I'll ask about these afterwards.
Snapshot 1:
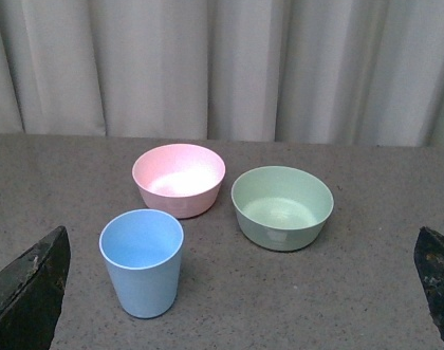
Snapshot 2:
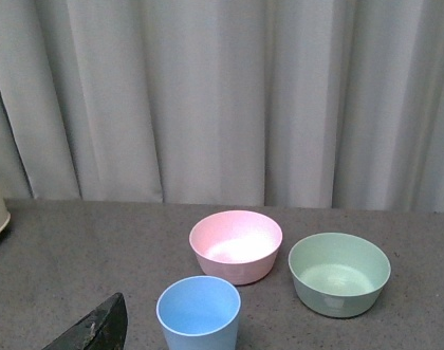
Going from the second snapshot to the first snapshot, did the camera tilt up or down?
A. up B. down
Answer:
B.
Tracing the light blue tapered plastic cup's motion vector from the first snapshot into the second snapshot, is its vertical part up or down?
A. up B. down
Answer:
B.
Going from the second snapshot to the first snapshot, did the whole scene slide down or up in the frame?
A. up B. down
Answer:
A.
